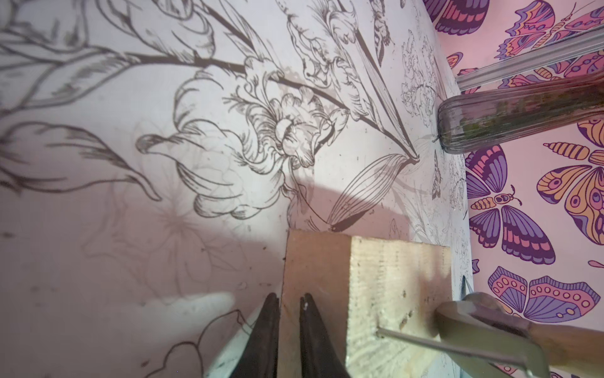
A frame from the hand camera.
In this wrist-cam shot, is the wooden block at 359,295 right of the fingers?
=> yep
